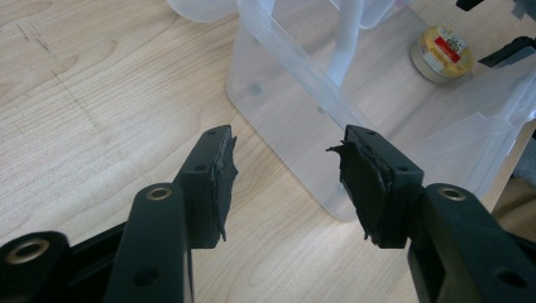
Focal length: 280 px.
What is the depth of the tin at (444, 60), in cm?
31.9
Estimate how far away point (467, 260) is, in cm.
5.2
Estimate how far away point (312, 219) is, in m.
0.227
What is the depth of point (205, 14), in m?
0.248
